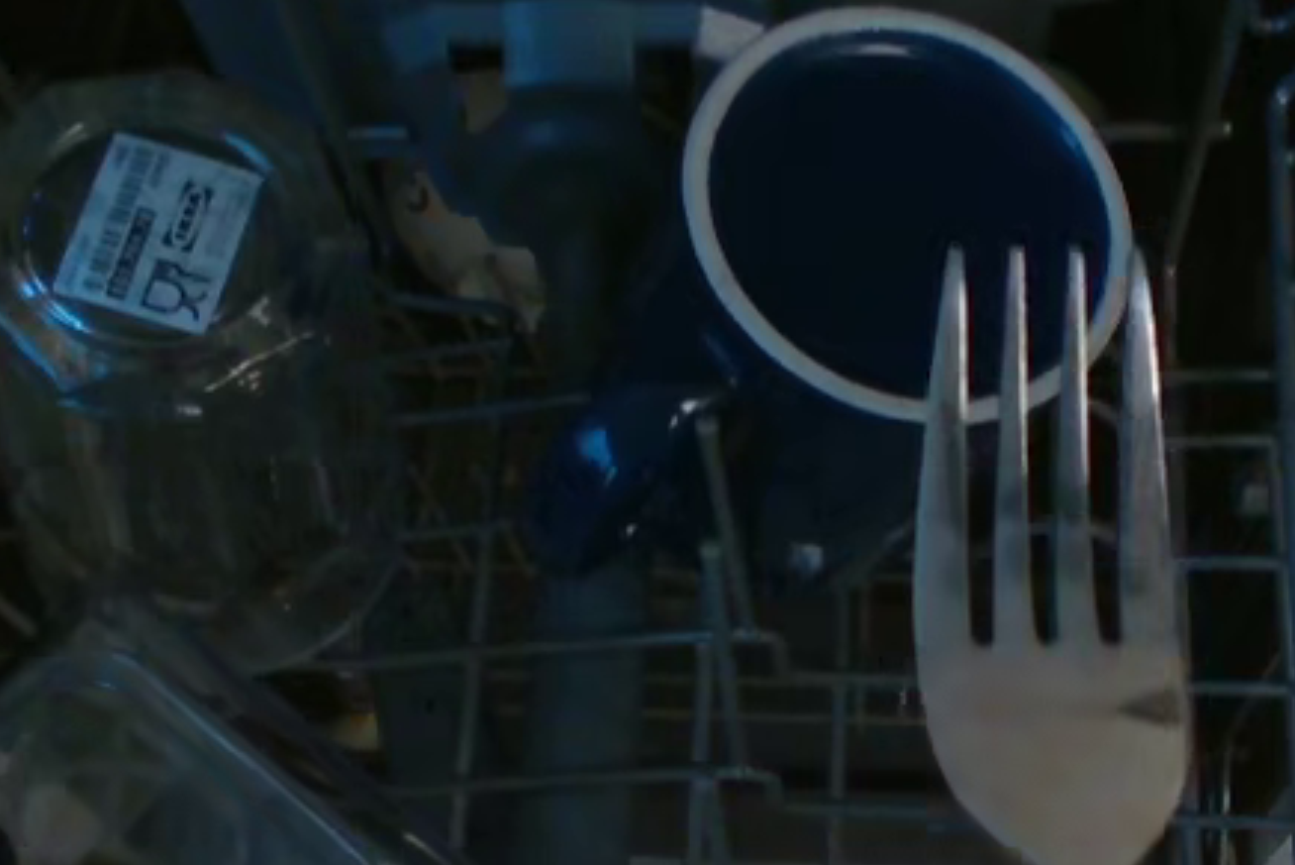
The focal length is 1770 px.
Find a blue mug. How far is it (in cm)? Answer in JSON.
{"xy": [865, 141], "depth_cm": 34.9}
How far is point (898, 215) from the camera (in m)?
0.36
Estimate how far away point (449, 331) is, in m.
0.45
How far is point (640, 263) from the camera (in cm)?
37.7
